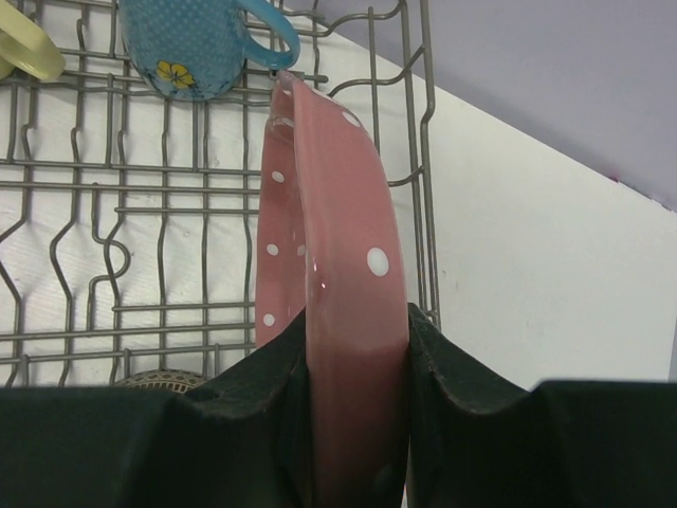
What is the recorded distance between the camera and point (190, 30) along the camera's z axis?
0.283 meters

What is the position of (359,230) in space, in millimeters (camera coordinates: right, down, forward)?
(5, -5, 104)

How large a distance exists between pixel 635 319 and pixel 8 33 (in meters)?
0.556

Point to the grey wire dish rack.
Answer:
(138, 213)

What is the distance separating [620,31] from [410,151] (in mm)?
173

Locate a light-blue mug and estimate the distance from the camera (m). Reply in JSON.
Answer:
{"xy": [195, 43], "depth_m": 0.293}

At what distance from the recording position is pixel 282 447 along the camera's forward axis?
0.231 ft

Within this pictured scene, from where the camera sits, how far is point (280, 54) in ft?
1.115

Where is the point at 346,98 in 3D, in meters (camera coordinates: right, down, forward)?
(0.007, -0.133, 0.394)

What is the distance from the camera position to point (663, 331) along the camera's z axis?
45.5 centimetres

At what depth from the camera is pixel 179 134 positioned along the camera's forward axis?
14.04 inches

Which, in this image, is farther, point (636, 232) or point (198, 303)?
point (636, 232)

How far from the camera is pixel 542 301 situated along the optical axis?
1.382ft

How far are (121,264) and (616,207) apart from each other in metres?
0.469

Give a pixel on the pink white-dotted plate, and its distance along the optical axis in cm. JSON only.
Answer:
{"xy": [341, 249], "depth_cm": 10.0}

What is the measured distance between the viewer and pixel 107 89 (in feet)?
1.117

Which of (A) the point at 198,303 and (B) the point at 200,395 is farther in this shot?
(A) the point at 198,303

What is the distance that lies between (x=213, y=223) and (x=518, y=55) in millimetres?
282

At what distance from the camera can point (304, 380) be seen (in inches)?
3.62

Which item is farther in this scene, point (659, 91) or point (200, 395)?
point (659, 91)
